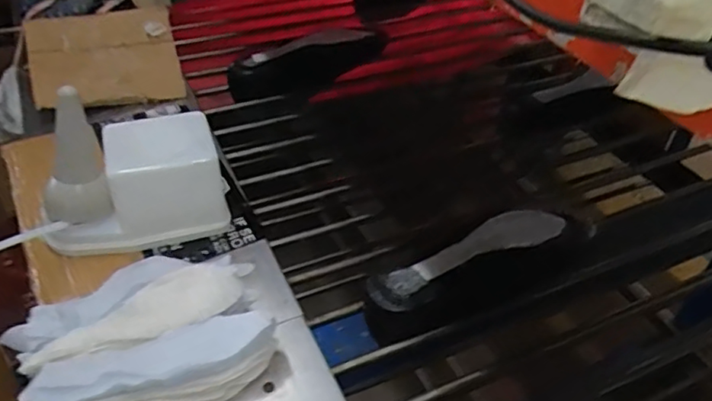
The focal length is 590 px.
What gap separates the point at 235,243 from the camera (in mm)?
659

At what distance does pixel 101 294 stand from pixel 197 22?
796mm

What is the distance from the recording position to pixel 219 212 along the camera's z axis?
2.144 feet

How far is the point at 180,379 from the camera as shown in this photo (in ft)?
1.629

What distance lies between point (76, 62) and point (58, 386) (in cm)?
54.1

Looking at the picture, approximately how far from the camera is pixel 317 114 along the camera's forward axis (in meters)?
1.343

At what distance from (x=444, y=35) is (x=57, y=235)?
89.2 centimetres

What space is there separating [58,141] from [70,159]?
0.044 m

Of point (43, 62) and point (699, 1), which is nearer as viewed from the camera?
point (699, 1)

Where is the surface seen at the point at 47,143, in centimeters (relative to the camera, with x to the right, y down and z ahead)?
(-41.6, -7.7, 79.5)

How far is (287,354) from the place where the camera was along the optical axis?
569mm

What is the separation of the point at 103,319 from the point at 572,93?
2.396ft

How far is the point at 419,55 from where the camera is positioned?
3.706 ft

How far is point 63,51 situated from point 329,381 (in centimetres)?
62.0

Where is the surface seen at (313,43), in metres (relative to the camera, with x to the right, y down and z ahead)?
(-0.073, -0.272, 1.019)

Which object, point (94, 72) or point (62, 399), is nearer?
point (62, 399)

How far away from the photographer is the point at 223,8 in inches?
49.04

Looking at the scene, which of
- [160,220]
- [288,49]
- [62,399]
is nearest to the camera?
[62,399]

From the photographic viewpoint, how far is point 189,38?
1.151 meters

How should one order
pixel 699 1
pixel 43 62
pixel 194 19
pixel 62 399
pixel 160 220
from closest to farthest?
pixel 699 1
pixel 62 399
pixel 160 220
pixel 43 62
pixel 194 19

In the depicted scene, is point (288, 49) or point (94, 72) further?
point (288, 49)

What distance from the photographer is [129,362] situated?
1.658 feet

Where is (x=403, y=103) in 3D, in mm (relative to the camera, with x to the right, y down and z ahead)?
(116, -238, 1441)
